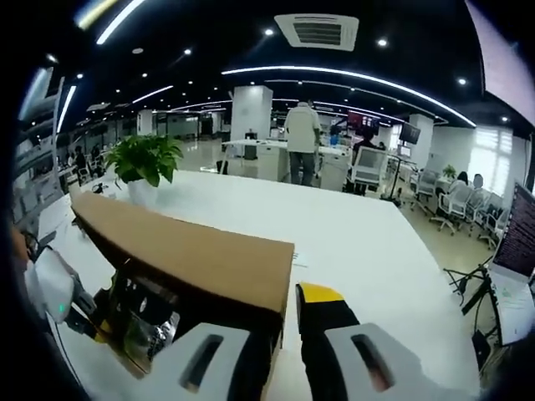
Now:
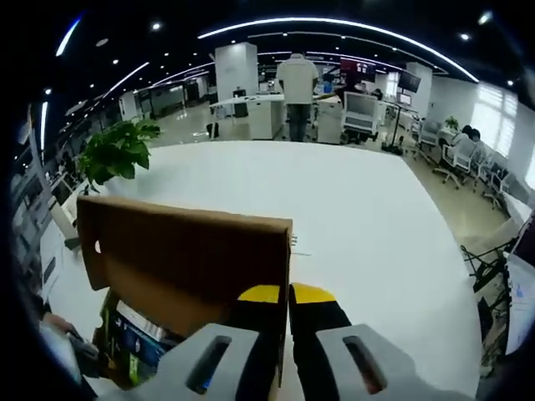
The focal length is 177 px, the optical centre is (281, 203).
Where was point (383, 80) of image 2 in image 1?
[387, 133]
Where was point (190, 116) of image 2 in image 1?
[200, 150]
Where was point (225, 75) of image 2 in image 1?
[240, 115]
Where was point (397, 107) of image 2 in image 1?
[397, 159]
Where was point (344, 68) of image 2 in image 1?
[351, 120]
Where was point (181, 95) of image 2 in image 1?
[195, 127]
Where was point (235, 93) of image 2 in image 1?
[247, 135]
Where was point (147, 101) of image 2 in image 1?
[163, 124]
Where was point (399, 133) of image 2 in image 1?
[398, 185]
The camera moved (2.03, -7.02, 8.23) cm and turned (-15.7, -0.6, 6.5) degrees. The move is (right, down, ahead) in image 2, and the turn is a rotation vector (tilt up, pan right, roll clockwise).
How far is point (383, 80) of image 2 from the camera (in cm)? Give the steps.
Match in image 1: (387, 133)
Lens distortion: too large to triangulate
Depth ≈ 417.6 cm
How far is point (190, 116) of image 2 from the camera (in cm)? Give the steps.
Match in image 1: (200, 150)
Lens distortion: too large to triangulate
Depth ≈ 458.0 cm
